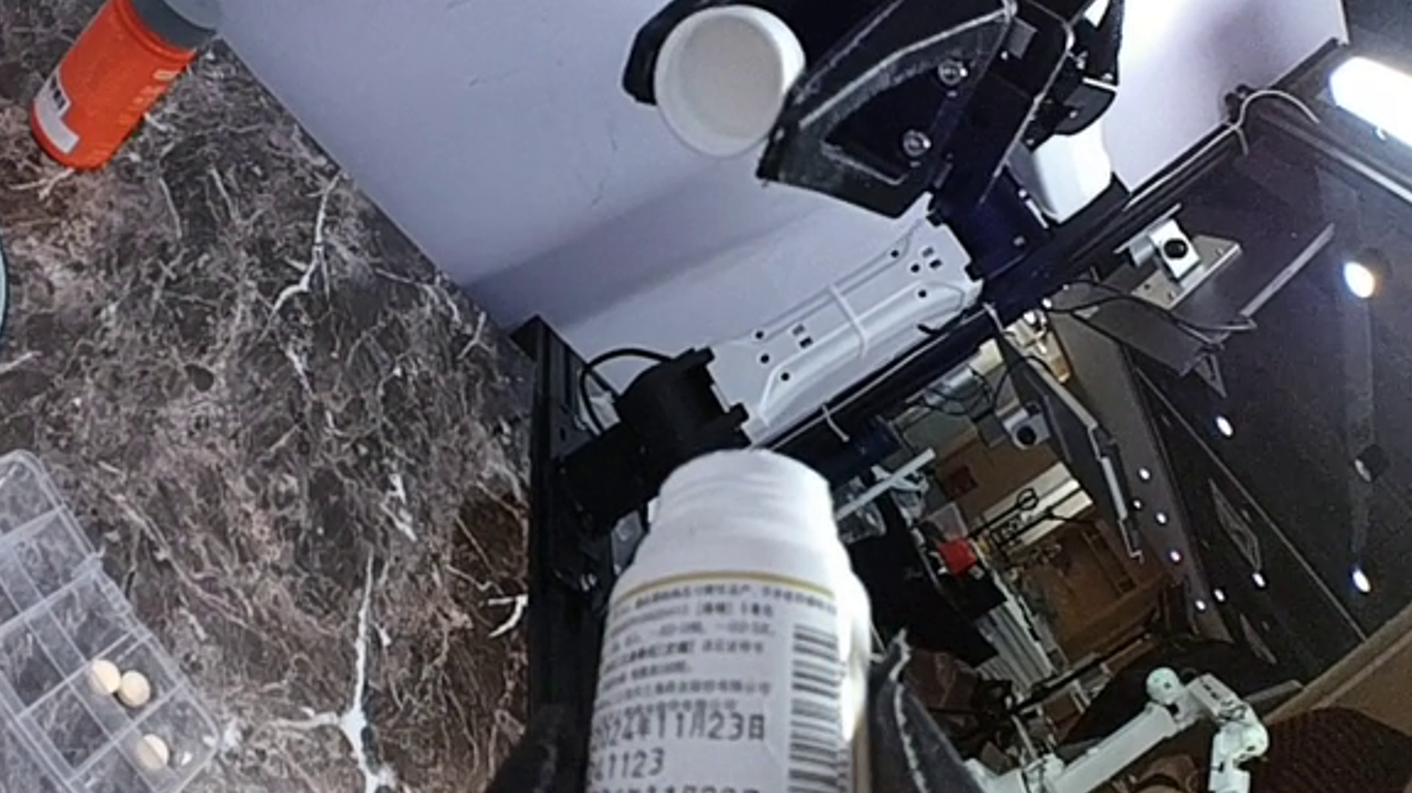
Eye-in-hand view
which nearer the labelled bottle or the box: the labelled bottle
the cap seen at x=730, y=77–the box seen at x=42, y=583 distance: 28 centimeters
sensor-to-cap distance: 16 centimeters
